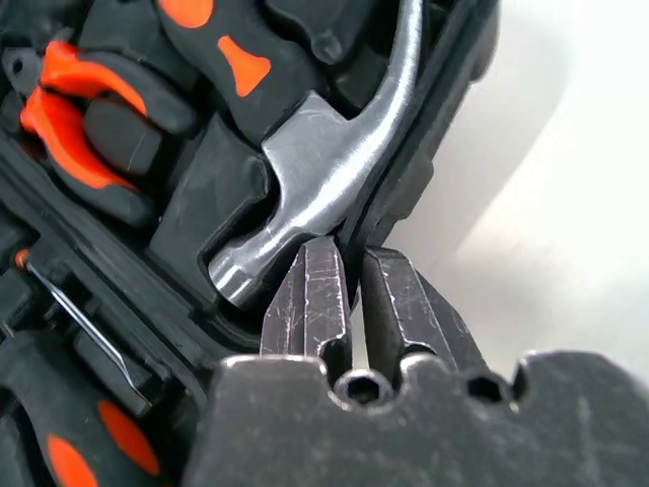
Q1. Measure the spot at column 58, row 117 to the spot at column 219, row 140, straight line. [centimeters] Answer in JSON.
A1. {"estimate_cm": 8.0}

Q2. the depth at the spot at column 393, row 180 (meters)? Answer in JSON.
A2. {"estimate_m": 0.083}

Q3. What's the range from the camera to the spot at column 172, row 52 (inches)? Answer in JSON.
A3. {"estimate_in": 5.7}

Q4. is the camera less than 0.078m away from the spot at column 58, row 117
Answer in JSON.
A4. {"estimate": false}

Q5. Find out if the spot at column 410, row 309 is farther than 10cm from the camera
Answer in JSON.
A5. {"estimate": false}

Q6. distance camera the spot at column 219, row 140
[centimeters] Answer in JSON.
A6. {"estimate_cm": 12.8}

